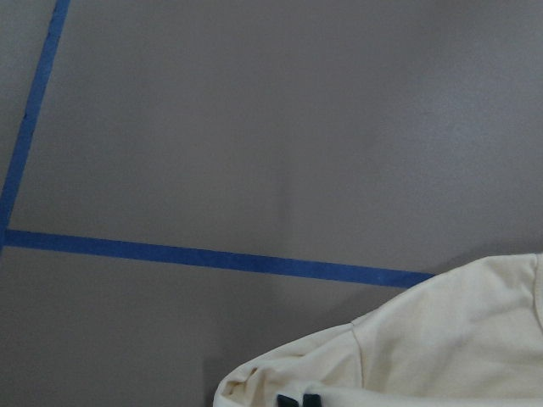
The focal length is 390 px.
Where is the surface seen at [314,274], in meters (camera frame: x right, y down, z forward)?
(0.025, 0.041, 0.234)

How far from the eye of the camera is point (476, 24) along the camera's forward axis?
277 millimetres

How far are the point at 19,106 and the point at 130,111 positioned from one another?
0.075 m

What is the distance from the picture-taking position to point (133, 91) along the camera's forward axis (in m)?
0.265

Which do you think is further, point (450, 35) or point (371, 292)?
point (450, 35)

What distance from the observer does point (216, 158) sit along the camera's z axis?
25.3 centimetres

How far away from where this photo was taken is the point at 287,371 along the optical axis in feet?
0.685

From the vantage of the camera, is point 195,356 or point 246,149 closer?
point 195,356

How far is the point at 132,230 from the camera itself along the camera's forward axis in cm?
24.1

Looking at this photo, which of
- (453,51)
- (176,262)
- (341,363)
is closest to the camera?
(341,363)

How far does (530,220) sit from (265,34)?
211 millimetres

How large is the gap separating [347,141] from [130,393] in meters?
0.197

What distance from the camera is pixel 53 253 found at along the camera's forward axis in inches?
9.36

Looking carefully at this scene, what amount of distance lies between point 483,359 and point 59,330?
0.790 feet

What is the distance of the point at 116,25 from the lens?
27.8 cm

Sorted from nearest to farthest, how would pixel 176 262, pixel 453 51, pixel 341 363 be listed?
pixel 341 363 → pixel 176 262 → pixel 453 51

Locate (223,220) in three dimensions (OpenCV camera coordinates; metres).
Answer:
(-0.030, 0.009, 0.243)

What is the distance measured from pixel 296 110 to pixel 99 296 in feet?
0.549

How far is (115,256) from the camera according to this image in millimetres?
237

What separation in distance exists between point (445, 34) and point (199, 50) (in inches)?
6.76

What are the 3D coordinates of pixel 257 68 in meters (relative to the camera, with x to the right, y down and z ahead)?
(-0.010, -0.094, 0.269)

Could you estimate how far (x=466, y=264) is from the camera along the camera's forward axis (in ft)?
0.756
